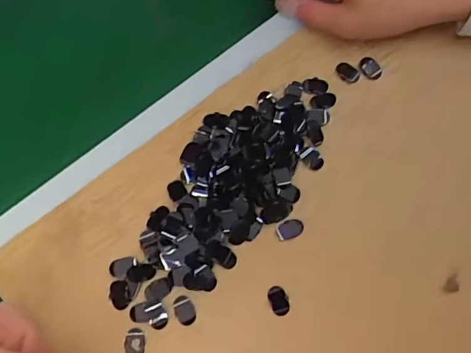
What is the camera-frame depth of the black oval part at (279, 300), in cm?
33.4
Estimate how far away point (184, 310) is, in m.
0.332
